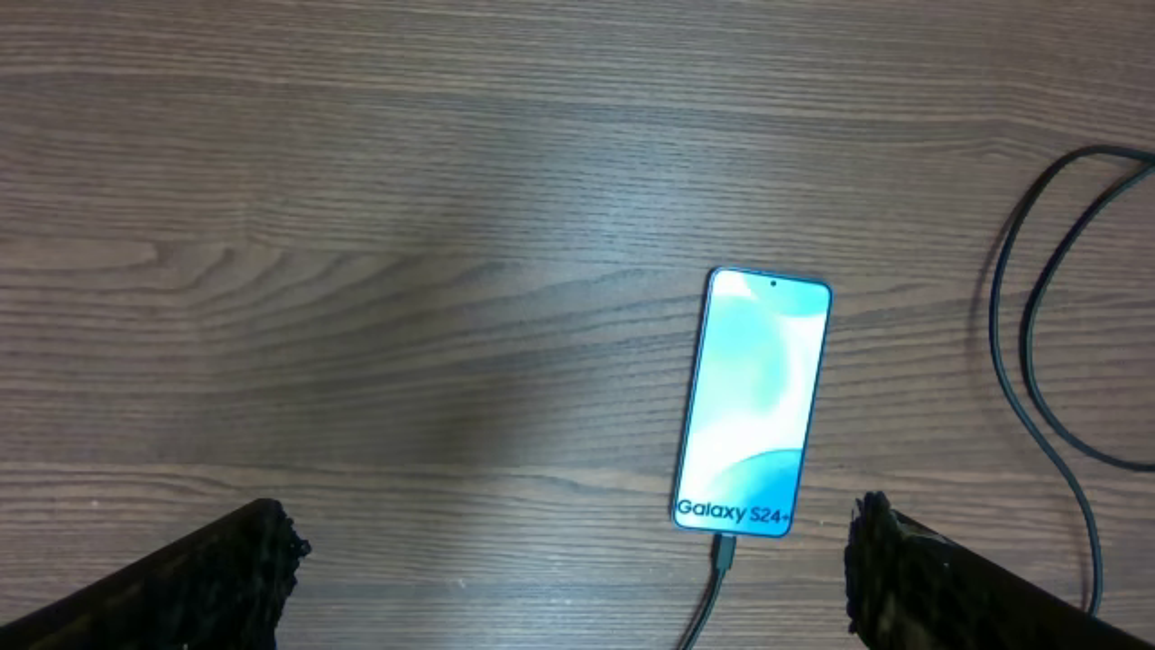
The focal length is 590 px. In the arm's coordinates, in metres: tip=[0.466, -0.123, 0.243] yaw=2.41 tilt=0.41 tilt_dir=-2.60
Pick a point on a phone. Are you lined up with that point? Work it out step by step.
Phone: at (767, 309)
Going straight down, the gripper lands at: (524, 355)
Gap right in the picture: about 0.141 m
Gap up in the picture: about 0.027 m
Picture right, in the arm's axes = (cos(yaw), sin(yaw)) = (cos(2.41), sin(2.41)) = (-0.744, 0.668)
Picture up, in the arm's axes = (-sin(yaw), cos(yaw)) = (-0.668, -0.744)
Move = gap right * picture right + gap up * picture up = 0.141 * (-0.744, 0.668) + 0.027 * (-0.668, -0.744) = (-0.123, 0.074) m
Goal = tip + move = (0.466, -0.123) + (-0.123, 0.074) = (0.343, -0.049) m
Distance to move = sqrt((-0.123)^2 + 0.074^2) = 0.144 m
Lined up (within 0.02 m)? 0.144 >= 0.02, so no
